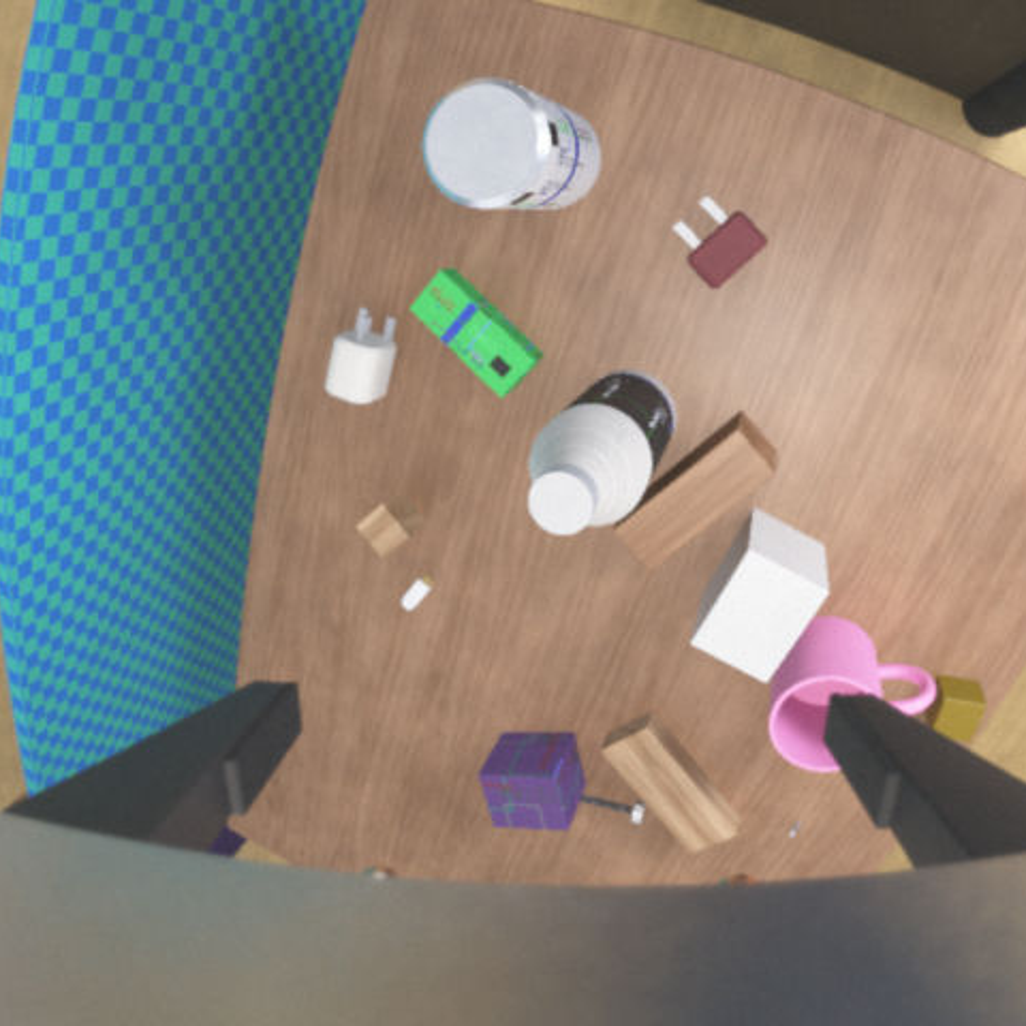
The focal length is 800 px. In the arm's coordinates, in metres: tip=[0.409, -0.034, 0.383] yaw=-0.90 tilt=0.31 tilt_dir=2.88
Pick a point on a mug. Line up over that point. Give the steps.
Mug: pixel (830, 659)
Spot straight below the gripper: (722, 361)
Offset right in the image ≈ 0.087 m
Offset up in the image ≈ -0.166 m
Image right, in the arm's axes = (cos(yaw), sin(yaw)) = (cos(-0.90), sin(-0.90)) = (0.622, -0.783)
Image up, in the arm's axes = (-sin(yaw), cos(yaw)) = (0.783, 0.622)
Move = offset right × image right + offset up × image up = 0.087 × (0.622, -0.783) + (-0.166) × (0.783, 0.622) = (-0.076, -0.171) m
Goal = tip + move = (0.409, -0.034) + (-0.076, -0.171) = (0.333, -0.205) m
Length of the move = √((-0.076)² + (-0.171)²) = 0.187 m
Lined up to begin with (within 0.02 m)? 0.187 ≥ 0.02, so no
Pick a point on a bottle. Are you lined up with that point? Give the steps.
Bottle: pixel (599, 452)
Spot straight below the gripper: (722, 361)
Offset right in the image ≈ -0.047 m
Offset up in the image ≈ -0.024 m
Image right, in the arm's axes = (cos(yaw), sin(yaw)) = (cos(-0.90), sin(-0.90)) = (0.622, -0.783)
Image up, in the arm's axes = (-sin(yaw), cos(yaw)) = (0.783, 0.622)
Move = offset right × image right + offset up × image up = -0.047 × (0.622, -0.783) + (-0.024) × (0.783, 0.622) = (-0.048, 0.022) m
Goal = tip + move = (0.409, -0.034) + (-0.048, 0.022) = (0.361, -0.012) m
Length of the move = √((-0.048)² + 0.022²) = 0.053 m
Lined up (within 0.02 m)? 0.053 ≥ 0.02, so no
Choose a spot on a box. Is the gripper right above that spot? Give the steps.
Box: pixel (762, 595)
Spot straight below the gripper: (722, 361)
Offset right in the image ≈ 0.040 m
Offset up in the image ≈ -0.121 m
Image right, in the arm's axes = (cos(yaw), sin(yaw)) = (cos(-0.90), sin(-0.90)) = (0.622, -0.783)
Image up, in the arm's axes = (-sin(yaw), cos(yaw)) = (0.783, 0.622)
Move = offset right × image right + offset up × image up = 0.040 × (0.622, -0.783) + (-0.121) × (0.783, 0.622) = (-0.070, -0.107) m
Goal = tip + move = (0.409, -0.034) + (-0.070, -0.107) = (0.339, -0.141) m
Length of the move = √((-0.070)² + (-0.107)²) = 0.128 m
Lined up (within 0.02 m)? 0.128 ≥ 0.02, so no
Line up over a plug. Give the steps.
Plug: pixel (723, 244)
Spot straight below the gripper: (722, 361)
Offset right in the image ≈ -0.002 m
Offset up in the image ≈ 0.073 m
Image right, in the arm's axes = (cos(yaw), sin(yaw)) = (cos(-0.90), sin(-0.90)) = (0.622, -0.783)
Image up, in the arm's axes = (-sin(yaw), cos(yaw)) = (0.783, 0.622)
Move = offset right × image right + offset up × image up = -0.002 × (0.622, -0.783) + 0.073 × (0.783, 0.622) = (0.056, 0.047) m
Goal = tip + move = (0.409, -0.034) + (0.056, 0.047) = (0.465, 0.013) m
Length of the move = √(0.056² + 0.047²) = 0.073 m
Lined up to begin with (within 0.02 m)? 0.073 ≥ 0.02, so no
